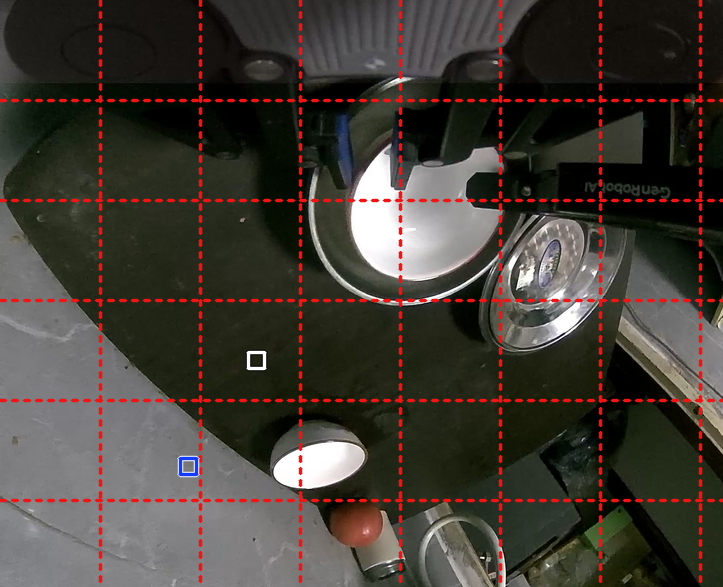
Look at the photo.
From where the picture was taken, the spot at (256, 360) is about 0.277 m away.
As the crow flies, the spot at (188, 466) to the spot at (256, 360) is 0.105 m.
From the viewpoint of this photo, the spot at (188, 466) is 0.253 m away.
